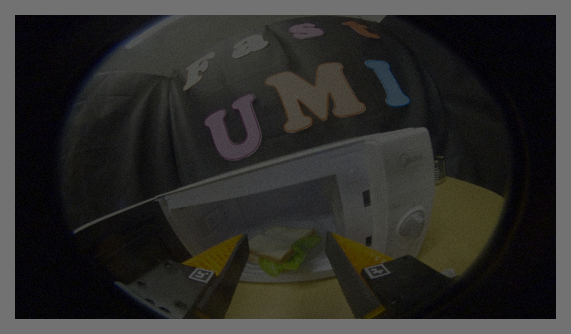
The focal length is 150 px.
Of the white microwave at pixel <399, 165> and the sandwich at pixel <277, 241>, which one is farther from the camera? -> The sandwich.
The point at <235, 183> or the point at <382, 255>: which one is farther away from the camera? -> The point at <235, 183>.
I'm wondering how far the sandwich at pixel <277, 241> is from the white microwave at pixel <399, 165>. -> 25cm.
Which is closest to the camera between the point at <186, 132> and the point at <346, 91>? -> The point at <346, 91>.
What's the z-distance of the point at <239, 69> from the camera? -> 59cm.
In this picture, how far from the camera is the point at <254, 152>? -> 62cm.
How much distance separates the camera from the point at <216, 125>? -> 64cm.
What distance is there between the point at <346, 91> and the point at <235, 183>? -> 59cm.
